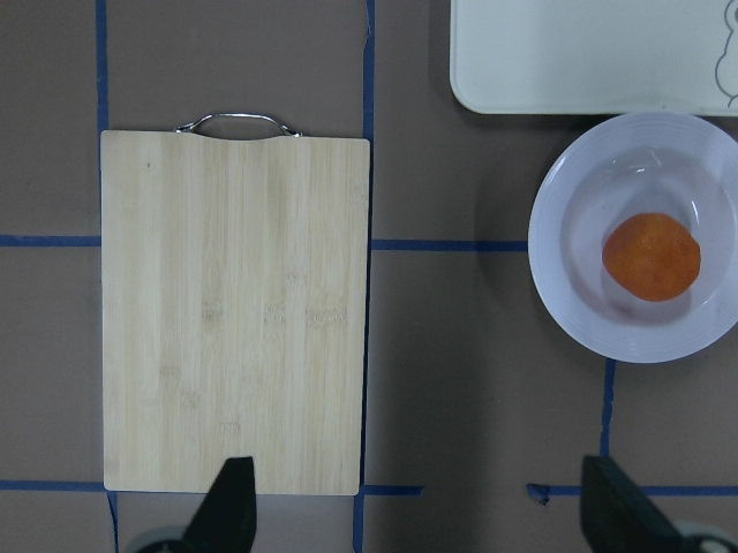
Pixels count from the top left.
**Question:** distance left right from fingers to the orange? Tell me briefly.
**Answer:** From here, 21.8 centimeters to the right.

**Question:** Is the plate seen at (662, 161) still farther away than 20 centimeters along the line the tool tip is pointing?
**Answer:** Yes

**Question:** Could you tell me the side and height adjustment to line the gripper up with the plate seen at (662, 161)? Answer in a sentence.
**Answer:** Jog 24.8 centimeters to the right and 12.6 centimeters up.

**Question:** In the direction the gripper is pointing, how far off is the orange? Answer in a sentence.
**Answer:** I'd say 29.2 centimeters.

